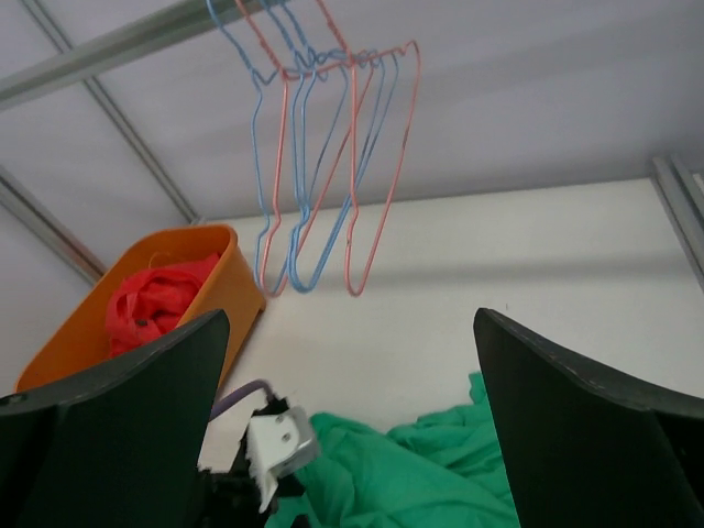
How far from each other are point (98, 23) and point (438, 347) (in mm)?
911

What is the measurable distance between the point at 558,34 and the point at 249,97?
573 millimetres

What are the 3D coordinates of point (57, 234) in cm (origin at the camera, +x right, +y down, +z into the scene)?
(-54.2, -6.4, 77.9)

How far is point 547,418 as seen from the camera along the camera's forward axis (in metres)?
0.096

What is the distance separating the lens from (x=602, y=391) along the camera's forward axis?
79 mm

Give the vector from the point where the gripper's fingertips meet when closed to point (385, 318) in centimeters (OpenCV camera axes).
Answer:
(5.5, 6.4, 56.7)

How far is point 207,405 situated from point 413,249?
27.95 inches

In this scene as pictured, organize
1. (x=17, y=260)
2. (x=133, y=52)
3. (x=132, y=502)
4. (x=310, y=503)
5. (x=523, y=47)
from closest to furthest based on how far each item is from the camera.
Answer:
1. (x=132, y=502)
2. (x=133, y=52)
3. (x=310, y=503)
4. (x=523, y=47)
5. (x=17, y=260)

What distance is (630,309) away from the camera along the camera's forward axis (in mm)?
579

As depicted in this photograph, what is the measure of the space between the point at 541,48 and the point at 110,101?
0.909 meters

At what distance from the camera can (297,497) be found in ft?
1.656

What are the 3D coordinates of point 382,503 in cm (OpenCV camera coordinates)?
(3.2, 26.0, 47.4)

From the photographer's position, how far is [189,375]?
0.116 meters

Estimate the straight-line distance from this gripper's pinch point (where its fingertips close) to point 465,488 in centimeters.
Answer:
37.4

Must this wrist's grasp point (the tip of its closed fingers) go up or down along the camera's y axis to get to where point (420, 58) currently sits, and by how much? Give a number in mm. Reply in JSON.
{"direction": "up", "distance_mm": 377}

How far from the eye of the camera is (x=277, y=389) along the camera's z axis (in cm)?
68.9

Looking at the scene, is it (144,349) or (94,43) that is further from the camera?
(94,43)

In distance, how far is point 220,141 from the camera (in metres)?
0.979

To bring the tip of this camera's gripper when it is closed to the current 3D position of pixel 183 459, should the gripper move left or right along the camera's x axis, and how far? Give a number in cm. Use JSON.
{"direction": "left", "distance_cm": 4.4}

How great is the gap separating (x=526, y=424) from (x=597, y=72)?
74.5cm

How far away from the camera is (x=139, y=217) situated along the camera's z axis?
106.1cm

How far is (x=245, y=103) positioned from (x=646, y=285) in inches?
31.05

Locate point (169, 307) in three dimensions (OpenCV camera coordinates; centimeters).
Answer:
(-28.2, 5.8, 65.8)

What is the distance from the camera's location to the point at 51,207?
0.873m

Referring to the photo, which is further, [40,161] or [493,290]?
[40,161]

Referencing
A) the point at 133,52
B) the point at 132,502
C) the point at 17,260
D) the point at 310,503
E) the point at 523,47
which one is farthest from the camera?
the point at 17,260

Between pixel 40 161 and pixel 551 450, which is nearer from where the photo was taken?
pixel 551 450
